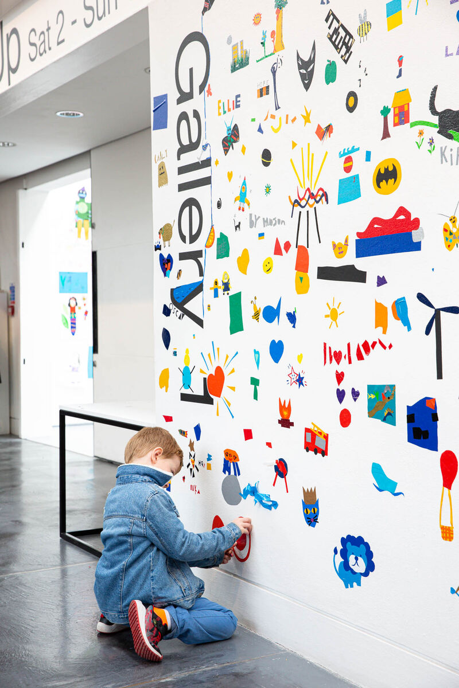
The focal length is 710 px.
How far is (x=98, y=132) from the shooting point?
19.9 feet

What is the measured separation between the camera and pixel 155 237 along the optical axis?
117 inches

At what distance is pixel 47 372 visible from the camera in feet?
27.1

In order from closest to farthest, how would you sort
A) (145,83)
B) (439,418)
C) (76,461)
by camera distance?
1. (439,418)
2. (145,83)
3. (76,461)

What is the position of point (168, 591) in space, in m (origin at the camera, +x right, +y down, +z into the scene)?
(-0.20, 0.82, 2.35)

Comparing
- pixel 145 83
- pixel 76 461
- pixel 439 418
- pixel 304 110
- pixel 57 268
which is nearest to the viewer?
pixel 439 418

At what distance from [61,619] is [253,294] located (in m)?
1.40

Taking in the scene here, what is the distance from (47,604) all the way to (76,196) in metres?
7.83

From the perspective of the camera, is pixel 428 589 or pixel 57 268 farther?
pixel 57 268

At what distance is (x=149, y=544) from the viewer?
2375 millimetres

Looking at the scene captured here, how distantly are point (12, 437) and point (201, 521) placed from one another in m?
5.90

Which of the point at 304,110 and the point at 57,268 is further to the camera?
the point at 57,268

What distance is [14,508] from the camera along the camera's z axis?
4551 millimetres

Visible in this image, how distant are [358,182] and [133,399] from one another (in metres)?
4.35

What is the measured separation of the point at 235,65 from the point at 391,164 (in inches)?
34.4

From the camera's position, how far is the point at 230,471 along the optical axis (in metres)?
2.57

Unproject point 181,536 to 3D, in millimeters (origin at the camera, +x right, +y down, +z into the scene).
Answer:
(-159, 634, 2342)

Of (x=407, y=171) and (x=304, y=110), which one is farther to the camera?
(x=304, y=110)

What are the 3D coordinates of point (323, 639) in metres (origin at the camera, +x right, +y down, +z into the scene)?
(0.28, 0.89, 2.15)

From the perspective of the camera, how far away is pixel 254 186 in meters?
2.42

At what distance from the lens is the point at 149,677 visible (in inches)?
84.2

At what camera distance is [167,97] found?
2.87 m

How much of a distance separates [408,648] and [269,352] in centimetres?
98
